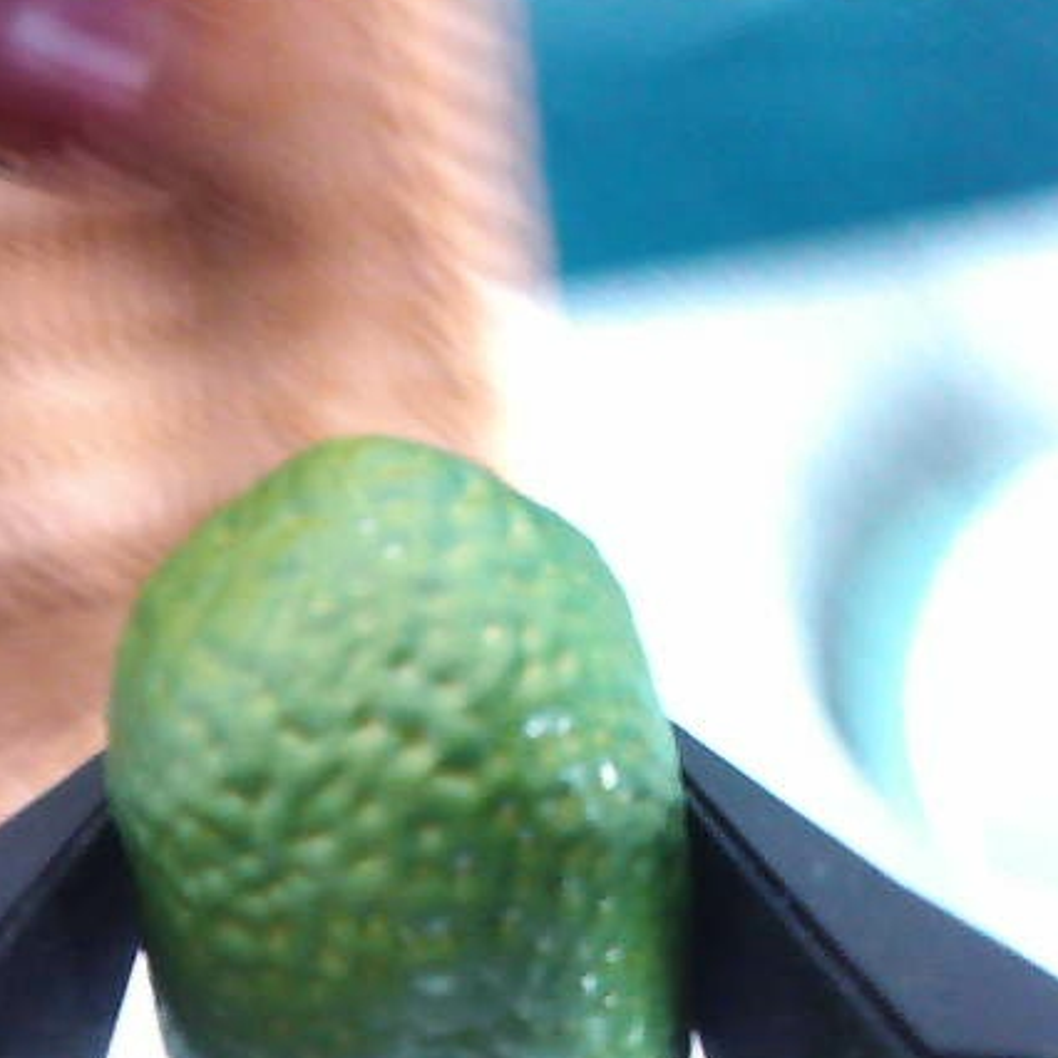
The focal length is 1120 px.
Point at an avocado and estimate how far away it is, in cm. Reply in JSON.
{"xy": [401, 778], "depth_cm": 8.6}
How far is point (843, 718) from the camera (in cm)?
31.4
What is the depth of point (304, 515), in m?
0.10
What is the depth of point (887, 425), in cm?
31.3
